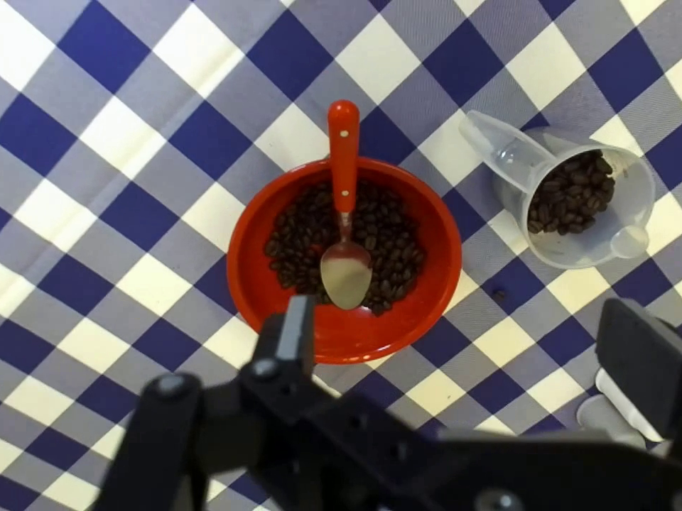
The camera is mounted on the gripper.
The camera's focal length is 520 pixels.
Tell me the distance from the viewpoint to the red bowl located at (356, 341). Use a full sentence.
The camera is separated from the red bowl located at (356, 341) by 40.7 centimetres.

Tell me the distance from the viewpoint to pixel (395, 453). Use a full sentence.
The camera is separated from pixel (395, 453) by 8.3 centimetres.

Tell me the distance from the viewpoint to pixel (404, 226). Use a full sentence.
The camera is separated from pixel (404, 226) by 39.2 centimetres.

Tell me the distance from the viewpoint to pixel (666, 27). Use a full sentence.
The camera is separated from pixel (666, 27) by 35.5 centimetres.

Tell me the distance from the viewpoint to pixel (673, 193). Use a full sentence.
The camera is separated from pixel (673, 193) by 40.5 centimetres.

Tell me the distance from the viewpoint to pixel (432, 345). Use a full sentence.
The camera is separated from pixel (432, 345) by 45.9 centimetres.

